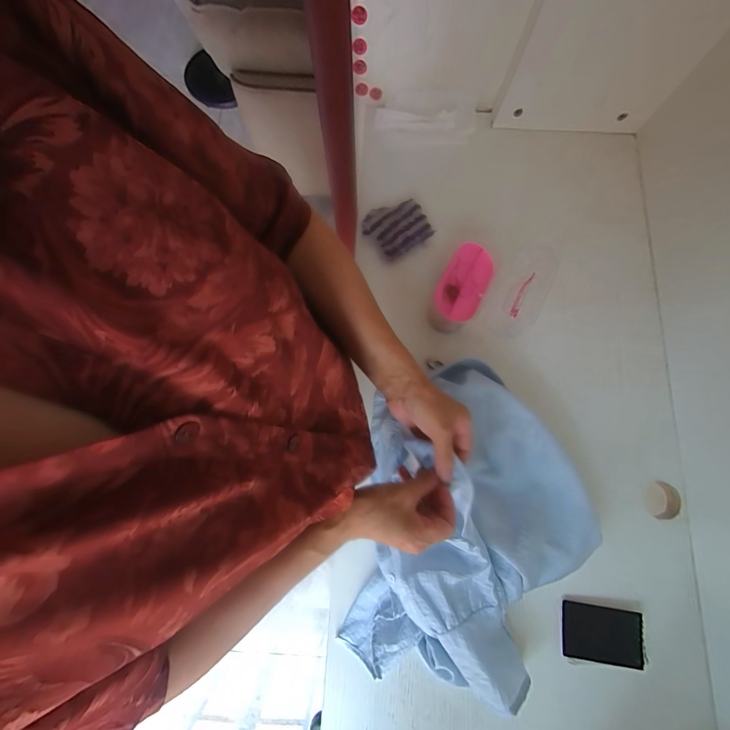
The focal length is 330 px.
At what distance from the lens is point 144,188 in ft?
0.529

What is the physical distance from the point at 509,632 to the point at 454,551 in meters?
0.145

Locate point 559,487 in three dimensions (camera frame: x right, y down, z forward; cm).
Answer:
(27.6, 17.4, 46.5)

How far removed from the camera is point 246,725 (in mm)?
1030

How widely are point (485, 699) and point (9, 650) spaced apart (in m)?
0.508

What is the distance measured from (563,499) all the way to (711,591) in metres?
0.271

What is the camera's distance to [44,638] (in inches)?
5.34

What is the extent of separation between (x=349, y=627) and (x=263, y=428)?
39.7 cm

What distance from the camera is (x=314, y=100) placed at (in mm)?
877

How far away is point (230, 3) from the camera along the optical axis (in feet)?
2.528

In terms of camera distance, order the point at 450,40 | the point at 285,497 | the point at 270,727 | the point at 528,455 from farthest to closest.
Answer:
the point at 270,727 > the point at 450,40 > the point at 528,455 > the point at 285,497

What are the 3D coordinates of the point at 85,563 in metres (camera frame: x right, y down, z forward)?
(-0.125, 0.089, 0.147)

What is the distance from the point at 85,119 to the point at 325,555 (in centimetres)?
34.2

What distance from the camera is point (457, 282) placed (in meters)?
0.503

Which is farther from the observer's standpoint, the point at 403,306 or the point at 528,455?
the point at 403,306

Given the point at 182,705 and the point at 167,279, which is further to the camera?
the point at 182,705

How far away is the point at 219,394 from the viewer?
193 millimetres

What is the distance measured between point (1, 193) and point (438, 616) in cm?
52.8

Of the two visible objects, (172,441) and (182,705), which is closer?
(172,441)

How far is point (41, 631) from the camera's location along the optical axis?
0.441 ft

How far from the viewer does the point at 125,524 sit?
0.151 m

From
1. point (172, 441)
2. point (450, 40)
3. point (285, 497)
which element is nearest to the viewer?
point (172, 441)

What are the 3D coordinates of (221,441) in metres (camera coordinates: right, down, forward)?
(-0.087, 0.047, 0.200)
